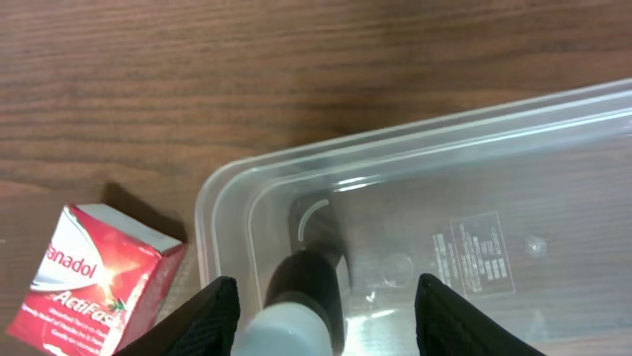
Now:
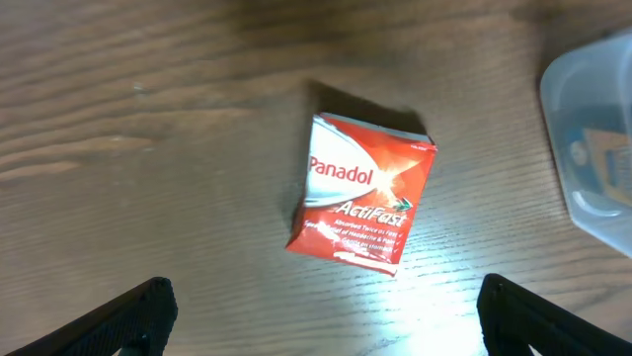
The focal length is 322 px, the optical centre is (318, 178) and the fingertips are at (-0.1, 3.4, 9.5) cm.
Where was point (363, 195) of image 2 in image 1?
[83, 287]
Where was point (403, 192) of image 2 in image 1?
[120, 292]
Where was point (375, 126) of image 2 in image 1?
[134, 224]
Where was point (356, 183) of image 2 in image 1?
[79, 274]
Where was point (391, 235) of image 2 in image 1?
[100, 336]
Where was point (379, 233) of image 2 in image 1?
[89, 331]
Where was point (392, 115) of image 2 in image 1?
[162, 218]
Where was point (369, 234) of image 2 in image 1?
[80, 331]
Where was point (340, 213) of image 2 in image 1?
[56, 301]
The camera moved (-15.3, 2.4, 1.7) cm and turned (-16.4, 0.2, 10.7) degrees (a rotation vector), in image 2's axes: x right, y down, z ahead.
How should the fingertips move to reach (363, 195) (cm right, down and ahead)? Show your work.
Match in image 1: (83, 287)
Lens distortion: small
Corrected for the turn = (83, 287) rotated by (16.4, -0.2, -10.7) degrees = (112, 230)
Parallax in x = 112 − 363 = -251 px
Pixels from centre = 112 − 318 = -206 px
Depth = (focal length × move right − pixels from centre × move ahead) / parallax = (322 × (-15.3) − (-206) × 1.7) / (-251) = (-4926.6 − (-350.2)) / (-251) = -4576.4 / (-251) = 18.2 cm
Right of the camera = (x − centre x) × depth / focal length = (363 − 318) × 18.2 / 322 = 2.5 cm
Down from the camera = (y − centre y) × depth / focal length = (195 − 178) × 18.2 / 322 = 1.0 cm
From the fingertips = (right, down, depth) − fingertips = (2.5, 1.0, 18.2) − (-0.1, 3.4, 9.5) = (2.6, -2.4, 8.7) cm
Would the fingertips close on that exact spot? no
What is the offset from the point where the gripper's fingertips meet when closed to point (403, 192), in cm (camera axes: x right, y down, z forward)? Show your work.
Match in image 1: (120, 292)
Lens distortion: small
Corrected for the turn = (120, 292) rotated by (16.4, -0.2, -10.7) degrees = (147, 228)
Parallax in x = 147 − 403 = -256 px
Pixels from centre = 147 − 318 = -171 px
Depth = (focal length × move right − pixels from centre × move ahead) / parallax = (322 × (-15.3) − (-171) × 1.7) / (-256) = (-4926.6 − (-290.7)) / (-256) = -4635.9 / (-256) = 18.1 cm
Right of the camera = (x − centre x) × depth / focal length = (403 − 318) × 18.1 / 322 = 4.8 cm
Down from the camera = (y − centre y) × depth / focal length = (192 − 178) × 18.1 / 322 = 0.8 cm
From the fingertips = (right, down, depth) − fingertips = (4.8, 0.8, 18.1) − (-0.1, 3.4, 9.5) = (4.9, -2.6, 8.6) cm
Would the fingertips close on that exact spot? no
